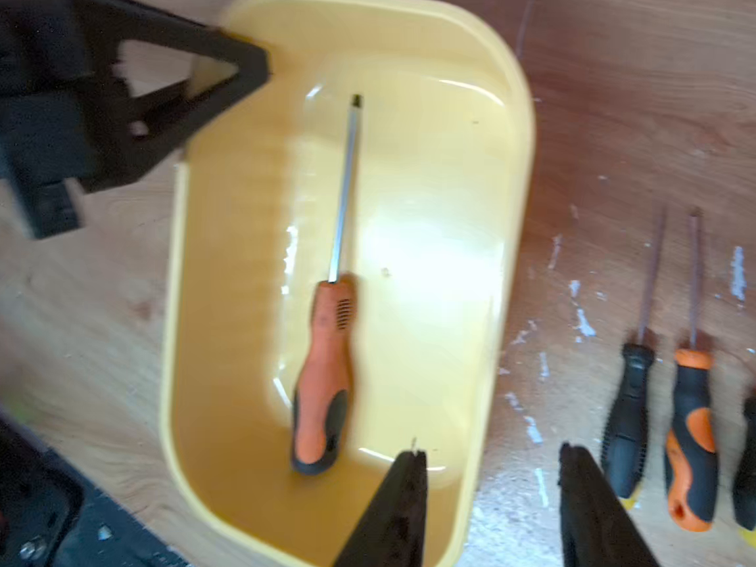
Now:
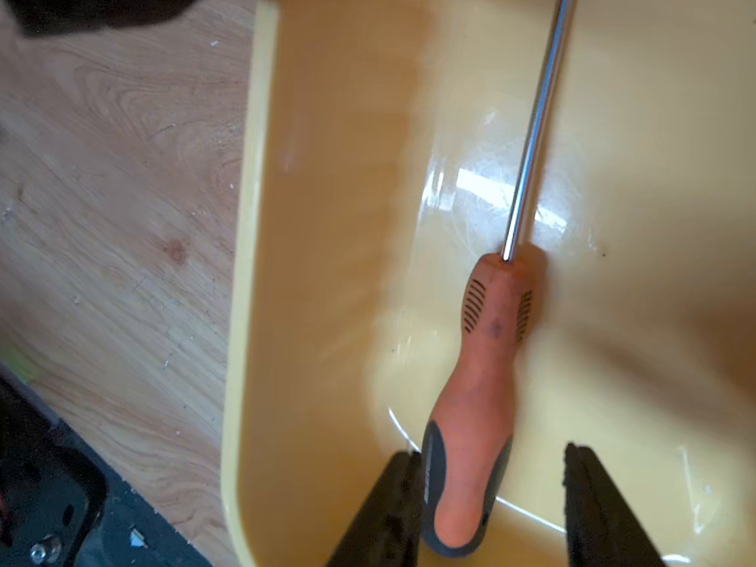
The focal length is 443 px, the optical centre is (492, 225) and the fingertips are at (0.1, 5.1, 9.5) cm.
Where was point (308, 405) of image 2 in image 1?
[217, 381]
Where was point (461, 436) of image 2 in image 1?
[309, 389]
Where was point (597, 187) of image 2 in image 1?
[379, 237]
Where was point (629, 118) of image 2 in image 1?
[391, 199]
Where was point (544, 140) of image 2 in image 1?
[350, 213]
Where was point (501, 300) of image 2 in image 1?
[325, 304]
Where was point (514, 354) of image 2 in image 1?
[342, 338]
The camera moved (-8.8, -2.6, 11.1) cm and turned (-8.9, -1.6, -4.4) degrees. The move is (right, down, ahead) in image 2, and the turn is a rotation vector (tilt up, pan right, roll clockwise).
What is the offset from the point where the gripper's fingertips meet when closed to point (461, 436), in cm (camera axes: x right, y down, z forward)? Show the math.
In image 1: (309, 389)
Lens distortion: small
Without the rotation = (309, 389) rotated by (8.9, 1.6, 4.4) degrees = (322, 300)
Parallax in x = 322 - 461 = -139 px
Pixels from centre = 322 - 492 = -170 px
Depth = (focal length * move right - pixels from centre * move ahead) / parallax = (443 * (-8.8) - (-170) * 11.1) / (-139) = (-3898.4 - (-1887)) / (-139) = -2011.4 / (-139) = 14.5 cm
Right of the camera ~ -1.0 cm
Down from the camera ~ 6.5 cm
From the fingertips = (right, down, depth) - fingertips = (-1.0, 6.5, 14.5) - (0.1, 5.1, 9.5) = (-1.1, 1.4, 5.0) cm
Would closing now pinch that exact spot? no
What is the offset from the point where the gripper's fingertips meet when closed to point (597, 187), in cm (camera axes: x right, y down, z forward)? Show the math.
In image 1: (379, 237)
Lens distortion: small
Without the rotation = (379, 237) rotated by (8.9, 1.6, 4.4) degrees = (393, 160)
Parallax in x = 393 - 597 = -204 px
Pixels from centre = 393 - 492 = -99 px
Depth = (focal length * move right - pixels from centre * move ahead) / parallax = (443 * (-8.8) - (-99) * 11.1) / (-204) = (-3898.4 - (-1098.9)) / (-204) = -2799.5 / (-204) = 13.7 cm
Right of the camera = (x - centre x) * depth / focal length = (597 - 492) * 13.7 / 443 = 3.2 cm
Down from the camera = (y - centre y) * depth / focal length = (187 - 225) * 13.7 / 443 = -1.2 cm
From the fingertips = (right, down, depth) - fingertips = (3.2, -1.2, 13.7) - (0.1, 5.1, 9.5) = (3.1, -6.3, 4.2) cm
Would closing now pinch that exact spot? no
